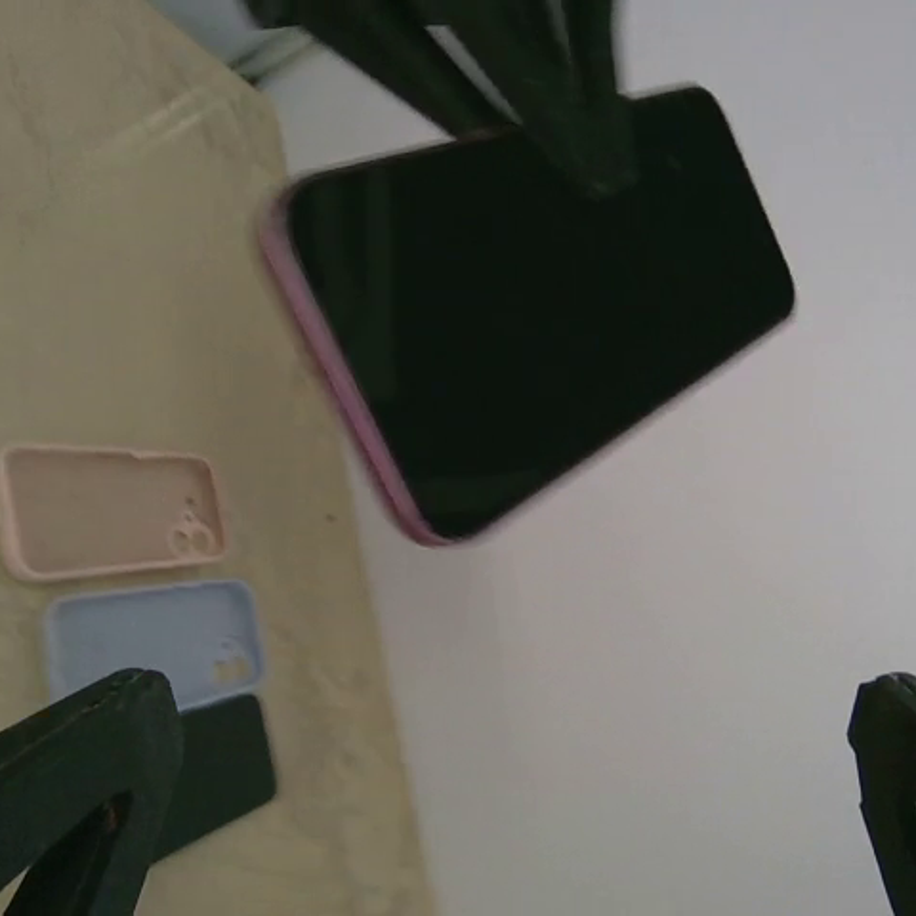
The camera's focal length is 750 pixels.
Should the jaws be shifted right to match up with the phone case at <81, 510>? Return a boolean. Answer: False
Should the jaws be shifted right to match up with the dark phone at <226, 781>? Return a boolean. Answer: False
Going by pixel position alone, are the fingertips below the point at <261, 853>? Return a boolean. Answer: False.
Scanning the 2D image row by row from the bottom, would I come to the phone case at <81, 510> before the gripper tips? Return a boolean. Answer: False.
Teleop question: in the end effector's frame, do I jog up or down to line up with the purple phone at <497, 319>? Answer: Move the gripper up.
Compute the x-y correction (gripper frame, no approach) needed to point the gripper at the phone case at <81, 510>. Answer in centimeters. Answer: Shift 25.2 centimeters to the left and 14.6 centimeters down.
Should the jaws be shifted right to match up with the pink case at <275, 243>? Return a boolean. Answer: False
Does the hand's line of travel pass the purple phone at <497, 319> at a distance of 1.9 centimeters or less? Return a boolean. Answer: False
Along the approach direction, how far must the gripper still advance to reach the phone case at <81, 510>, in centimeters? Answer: About 29.8 centimeters along the axis.
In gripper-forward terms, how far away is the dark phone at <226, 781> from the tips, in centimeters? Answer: Around 24.7 centimeters to go.
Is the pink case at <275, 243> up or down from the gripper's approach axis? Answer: To aim directly at the pink case at <275, 243>, the end effector must shift, in its own frame, up.
